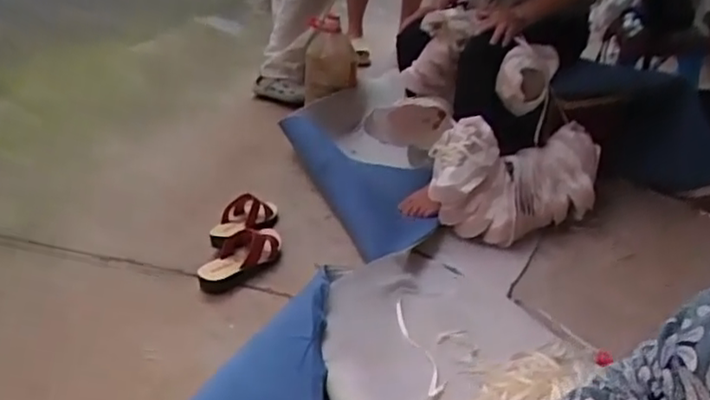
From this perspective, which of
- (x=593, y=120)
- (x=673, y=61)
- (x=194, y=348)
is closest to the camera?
(x=194, y=348)

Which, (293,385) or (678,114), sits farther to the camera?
(678,114)

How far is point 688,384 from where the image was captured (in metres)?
0.356

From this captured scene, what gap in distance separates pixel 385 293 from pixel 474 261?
0.288m

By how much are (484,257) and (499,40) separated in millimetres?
536

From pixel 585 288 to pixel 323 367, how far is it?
69.8 centimetres

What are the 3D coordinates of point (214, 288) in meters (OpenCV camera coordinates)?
(-0.285, 0.180, 1.347)

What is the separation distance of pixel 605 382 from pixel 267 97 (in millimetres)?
2200

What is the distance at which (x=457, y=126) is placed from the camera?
5.301 feet

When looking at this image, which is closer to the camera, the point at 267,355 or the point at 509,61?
the point at 267,355

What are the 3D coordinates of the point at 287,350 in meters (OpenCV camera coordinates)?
(-0.109, 0.241, 1.068)

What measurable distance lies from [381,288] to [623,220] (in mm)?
730

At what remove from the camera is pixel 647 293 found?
1.558 metres

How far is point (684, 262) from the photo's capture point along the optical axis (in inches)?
64.13

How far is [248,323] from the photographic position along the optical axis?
1269 mm

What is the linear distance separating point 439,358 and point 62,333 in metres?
0.676

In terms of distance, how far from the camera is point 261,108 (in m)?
2.451

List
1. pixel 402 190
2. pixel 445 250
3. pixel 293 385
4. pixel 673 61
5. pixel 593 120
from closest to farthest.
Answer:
pixel 293 385 → pixel 445 250 → pixel 593 120 → pixel 402 190 → pixel 673 61

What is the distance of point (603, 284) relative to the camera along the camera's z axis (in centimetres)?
149.9

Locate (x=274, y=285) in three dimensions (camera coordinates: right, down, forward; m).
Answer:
(-0.169, 0.178, 1.391)

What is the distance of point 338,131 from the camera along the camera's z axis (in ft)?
7.420

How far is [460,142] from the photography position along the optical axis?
156.2 cm

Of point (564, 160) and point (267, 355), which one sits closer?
point (267, 355)
